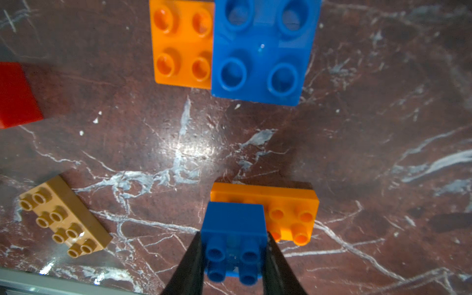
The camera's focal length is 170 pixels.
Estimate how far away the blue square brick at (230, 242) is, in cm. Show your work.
Real span ≈ 3.1 cm
Edge pixels: (202, 241), (265, 245)
Span in the image = √((265 − 202)² + (245 − 241)²) = 63 px
Depth = focal length × real span / span in the image = 170 × 3.1 / 63 = 8.4 cm
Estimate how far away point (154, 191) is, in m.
0.119
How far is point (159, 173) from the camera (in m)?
0.113
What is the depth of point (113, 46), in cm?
8.7
